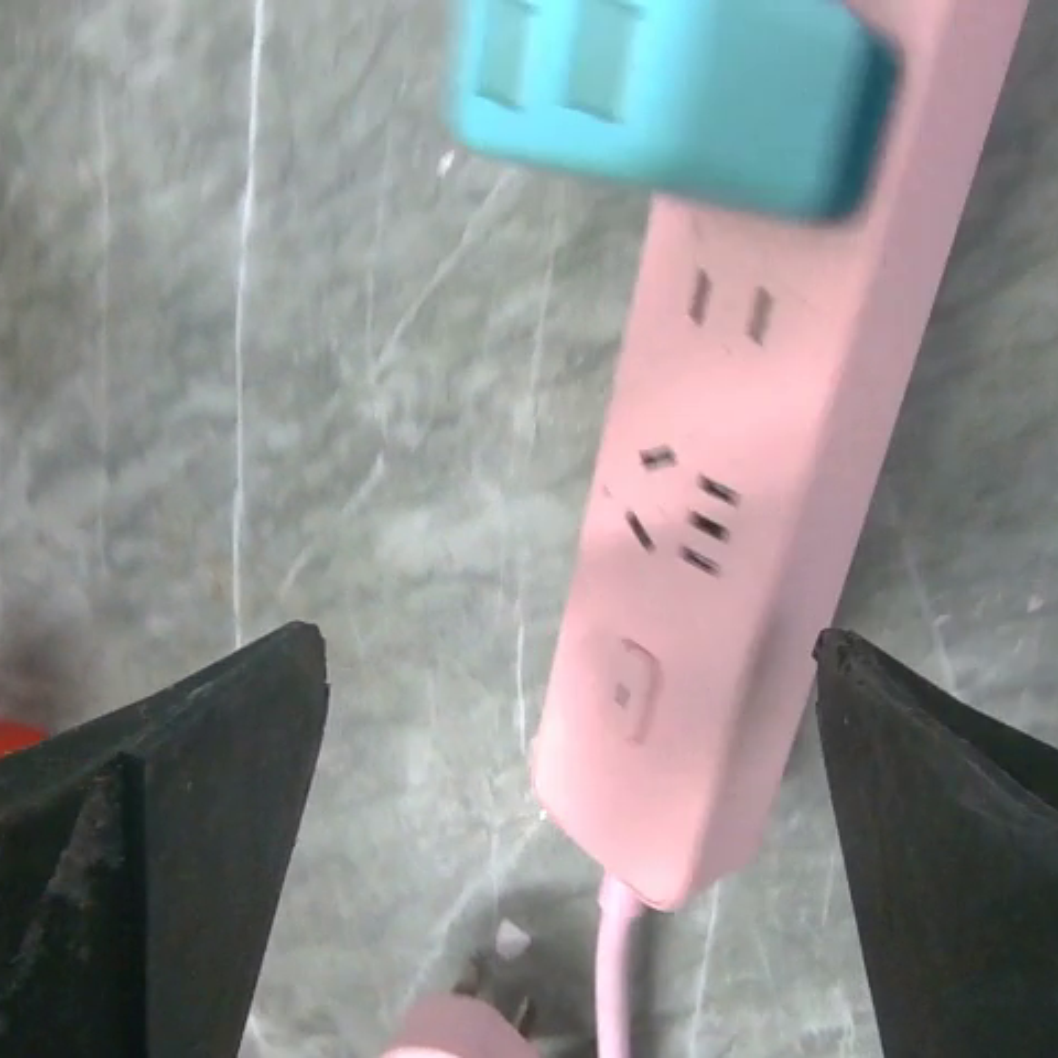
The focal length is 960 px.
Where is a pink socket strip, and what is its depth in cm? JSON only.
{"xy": [776, 307], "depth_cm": 14.8}
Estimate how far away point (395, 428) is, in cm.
22.0
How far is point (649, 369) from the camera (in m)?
0.16
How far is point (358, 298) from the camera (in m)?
0.22
